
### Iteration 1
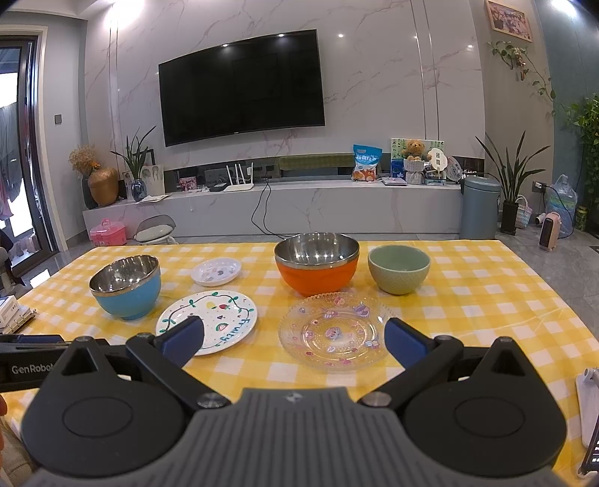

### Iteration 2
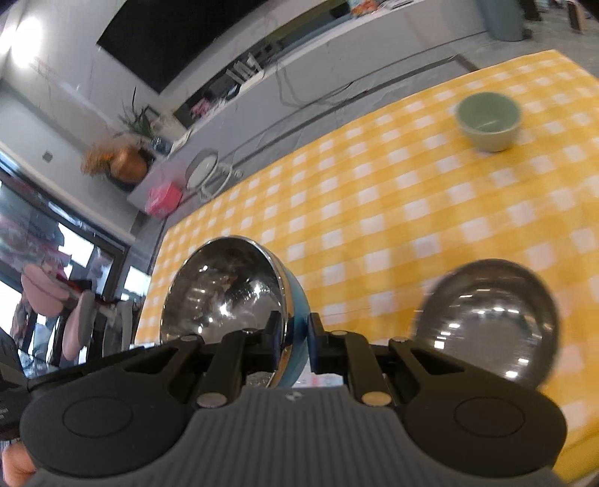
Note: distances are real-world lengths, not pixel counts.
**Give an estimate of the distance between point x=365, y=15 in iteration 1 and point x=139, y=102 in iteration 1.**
1.78 metres


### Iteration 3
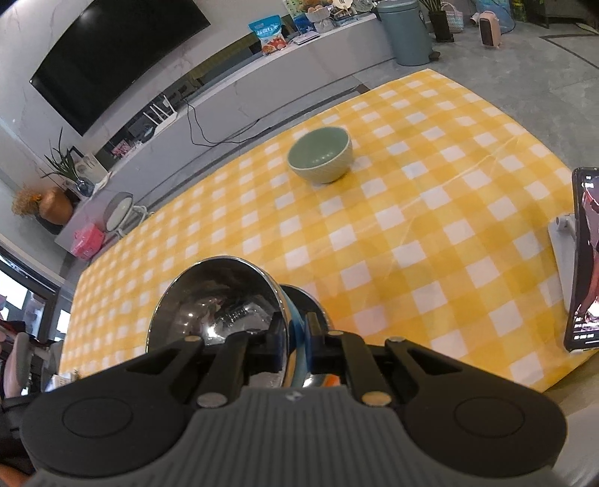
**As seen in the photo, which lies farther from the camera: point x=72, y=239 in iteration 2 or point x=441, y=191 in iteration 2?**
point x=72, y=239 in iteration 2

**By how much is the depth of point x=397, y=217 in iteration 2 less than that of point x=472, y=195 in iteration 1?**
0.97 metres

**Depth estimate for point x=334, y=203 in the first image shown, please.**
1.63 metres

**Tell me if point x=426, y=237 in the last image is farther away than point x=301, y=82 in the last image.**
no

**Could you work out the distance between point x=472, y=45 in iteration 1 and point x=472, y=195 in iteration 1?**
1.12 metres

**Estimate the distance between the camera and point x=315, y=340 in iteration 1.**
0.32 metres

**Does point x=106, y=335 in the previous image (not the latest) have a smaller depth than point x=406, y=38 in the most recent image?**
no

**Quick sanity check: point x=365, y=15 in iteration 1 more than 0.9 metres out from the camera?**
yes

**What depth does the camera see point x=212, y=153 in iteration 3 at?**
1.55 metres

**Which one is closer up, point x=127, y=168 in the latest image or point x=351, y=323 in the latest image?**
point x=351, y=323 in the latest image

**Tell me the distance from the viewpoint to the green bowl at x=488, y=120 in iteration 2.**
0.28 metres

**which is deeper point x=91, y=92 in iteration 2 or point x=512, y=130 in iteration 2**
point x=91, y=92 in iteration 2

